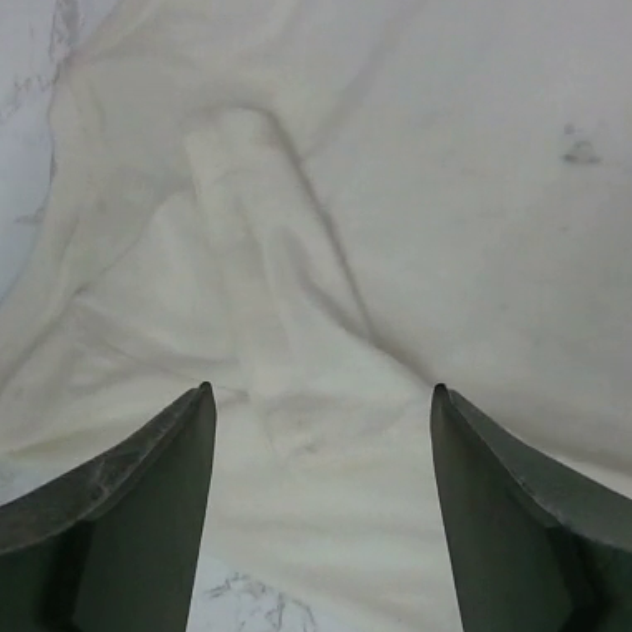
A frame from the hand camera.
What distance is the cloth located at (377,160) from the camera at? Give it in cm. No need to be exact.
I'd say 31 centimetres.
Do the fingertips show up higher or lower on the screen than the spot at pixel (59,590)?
In the image, the fingertips appear higher than the spot at pixel (59,590).
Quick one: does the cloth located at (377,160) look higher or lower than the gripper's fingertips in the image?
The cloth located at (377,160) is higher in the image.
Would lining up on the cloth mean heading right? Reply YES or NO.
YES
